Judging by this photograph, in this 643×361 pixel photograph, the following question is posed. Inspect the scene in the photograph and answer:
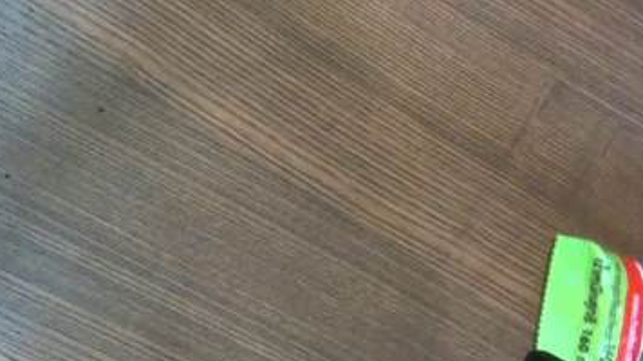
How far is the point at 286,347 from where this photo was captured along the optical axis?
249mm

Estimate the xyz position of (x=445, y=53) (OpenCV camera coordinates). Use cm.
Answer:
(5.3, -5.6, 26.9)

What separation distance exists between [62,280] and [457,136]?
0.180m

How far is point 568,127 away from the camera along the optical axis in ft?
0.931

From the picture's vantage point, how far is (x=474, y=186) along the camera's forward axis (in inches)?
10.70

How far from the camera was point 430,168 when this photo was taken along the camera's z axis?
26.7 cm

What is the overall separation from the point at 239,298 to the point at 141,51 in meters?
0.111

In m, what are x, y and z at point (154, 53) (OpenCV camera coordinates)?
(-0.069, -0.053, 0.236)

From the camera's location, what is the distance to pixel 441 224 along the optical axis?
0.878 feet

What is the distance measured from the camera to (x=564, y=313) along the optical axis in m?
0.282

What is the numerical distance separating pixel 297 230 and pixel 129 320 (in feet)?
0.261

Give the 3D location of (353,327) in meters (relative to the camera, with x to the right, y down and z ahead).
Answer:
(0.012, 0.063, 0.257)

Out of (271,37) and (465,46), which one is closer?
(271,37)

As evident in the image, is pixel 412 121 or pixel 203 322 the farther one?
pixel 412 121

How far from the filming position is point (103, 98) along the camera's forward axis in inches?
9.07

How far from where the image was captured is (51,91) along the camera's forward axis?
225 millimetres

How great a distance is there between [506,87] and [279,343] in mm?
151

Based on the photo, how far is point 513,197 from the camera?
27.7 centimetres

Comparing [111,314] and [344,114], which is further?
[344,114]

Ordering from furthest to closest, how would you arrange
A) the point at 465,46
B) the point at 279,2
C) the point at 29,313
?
the point at 465,46 → the point at 279,2 → the point at 29,313

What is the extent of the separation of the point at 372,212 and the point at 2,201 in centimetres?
15.5

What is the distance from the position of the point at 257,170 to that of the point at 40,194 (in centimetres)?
9.0

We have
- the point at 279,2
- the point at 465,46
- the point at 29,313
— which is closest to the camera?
the point at 29,313
